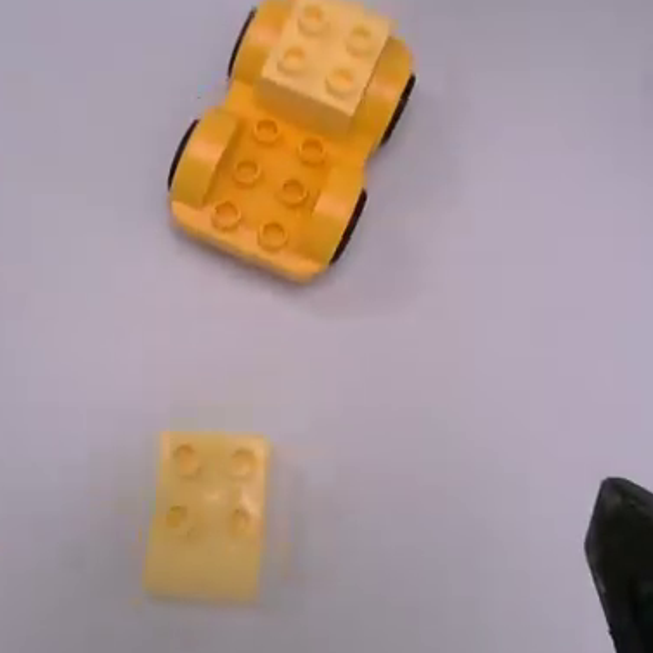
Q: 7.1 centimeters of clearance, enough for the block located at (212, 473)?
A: Yes.
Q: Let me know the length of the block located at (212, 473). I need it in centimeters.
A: 4.6
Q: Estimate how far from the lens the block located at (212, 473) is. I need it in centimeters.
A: 19.3
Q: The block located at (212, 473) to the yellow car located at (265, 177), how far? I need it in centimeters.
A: 9.2
